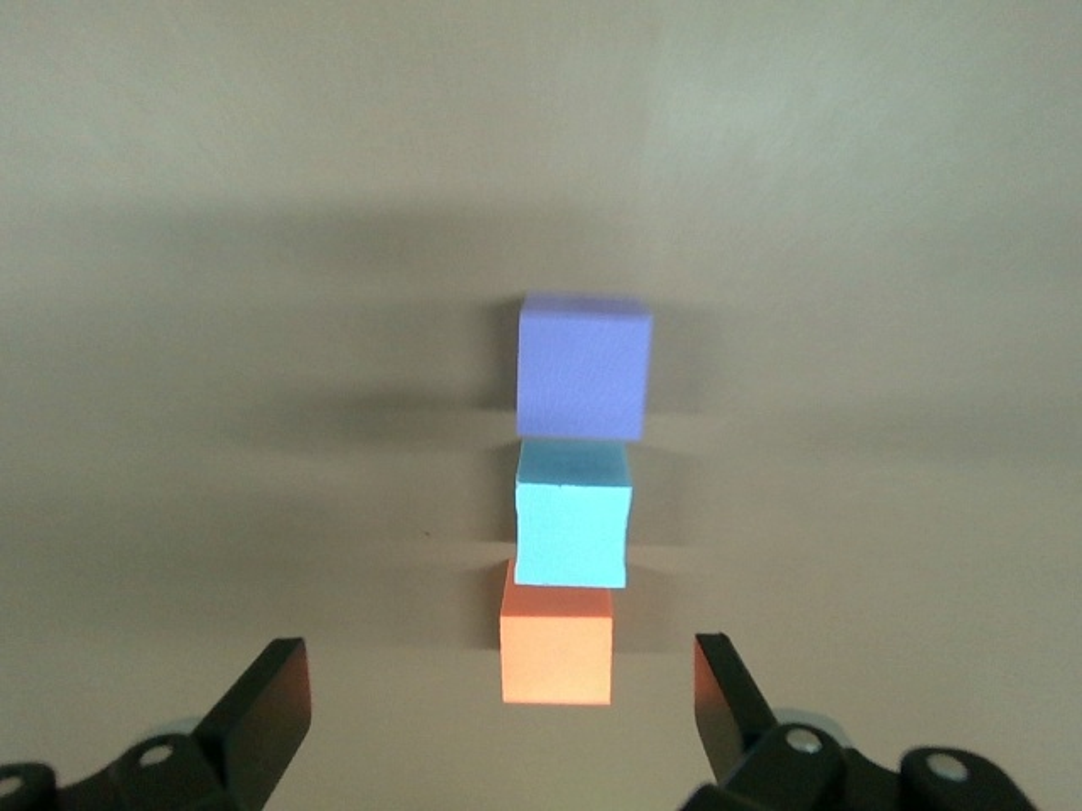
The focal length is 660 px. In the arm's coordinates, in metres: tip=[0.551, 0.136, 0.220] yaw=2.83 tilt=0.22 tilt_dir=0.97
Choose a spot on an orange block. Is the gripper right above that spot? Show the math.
Orange block: at (553, 625)
Going straight down, the gripper lands at: (539, 427)
Error right in the picture ~ 0.005 m
Error up in the picture ~ -0.118 m
Picture right, in the arm's axes = (cos(yaw), sin(yaw)) = (cos(2.83), sin(2.83)) = (-0.952, 0.307)
Picture up, in the arm's axes = (-sin(yaw), cos(yaw)) = (-0.307, -0.952)
Move = error right * picture right + error up * picture up = 0.005 * (-0.952, 0.307) + (-0.118) * (-0.307, -0.952) = (0.031, 0.114) m
Goal = tip + move = (0.551, 0.136) + (0.031, 0.114) = (0.582, 0.250) m
Length of the move = sqrt(0.031**2 + 0.114**2) = 0.118 m
Lined up (within 0.02 m)? 0.118 >= 0.02, so no
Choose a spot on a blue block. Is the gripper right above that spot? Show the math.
Blue block: at (584, 345)
Going straight down, the gripper lands at: (539, 427)
Error right in the picture ~ 0.021 m
Error up in the picture ~ 0.040 m
Picture right, in the arm's axes = (cos(yaw), sin(yaw)) = (cos(2.83), sin(2.83)) = (-0.952, 0.307)
Picture up, in the arm's axes = (-sin(yaw), cos(yaw)) = (-0.307, -0.952)
Move = error right * picture right + error up * picture up = 0.021 * (-0.952, 0.307) + 0.040 * (-0.307, -0.952) = (-0.032, -0.032) m
Goal = tip + move = (0.551, 0.136) + (-0.032, -0.032) = (0.519, 0.104) m
Length of the move = sqrt((-0.032)**2 + (-0.032)**2) = 0.045 m
Lined up (within 0.02 m)? 0.045 >= 0.02, so no
